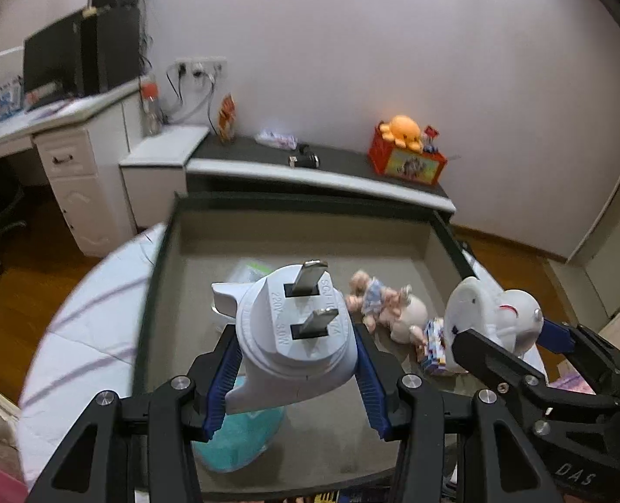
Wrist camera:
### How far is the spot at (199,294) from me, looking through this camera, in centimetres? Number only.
21.6

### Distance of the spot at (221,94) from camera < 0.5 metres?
nope

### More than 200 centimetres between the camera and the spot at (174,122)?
nope

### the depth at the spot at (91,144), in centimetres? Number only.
62.9

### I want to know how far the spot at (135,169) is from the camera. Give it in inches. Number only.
34.1

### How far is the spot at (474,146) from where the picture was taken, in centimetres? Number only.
124.7

